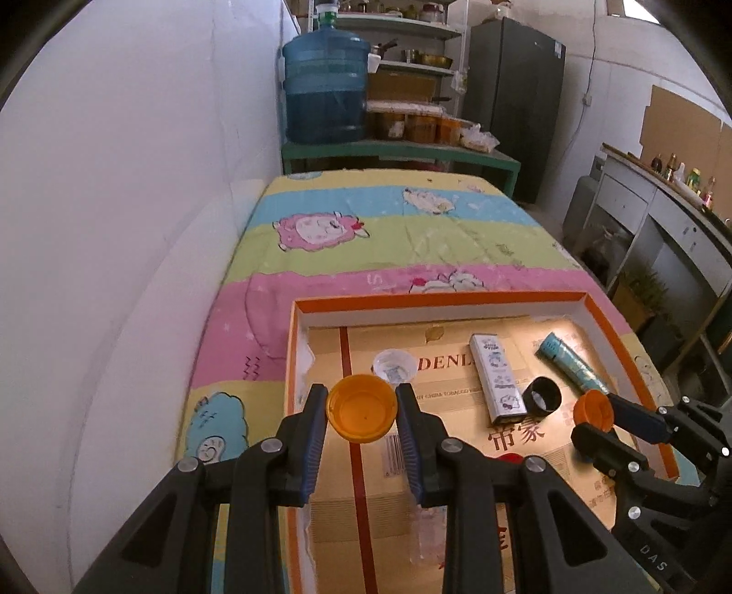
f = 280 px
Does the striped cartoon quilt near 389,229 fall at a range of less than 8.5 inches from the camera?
No
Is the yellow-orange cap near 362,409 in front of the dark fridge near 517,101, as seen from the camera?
Yes
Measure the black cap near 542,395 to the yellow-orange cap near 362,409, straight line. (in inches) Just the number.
5.7
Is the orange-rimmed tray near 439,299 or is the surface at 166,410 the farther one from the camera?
orange-rimmed tray near 439,299
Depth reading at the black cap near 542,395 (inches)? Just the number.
6.8
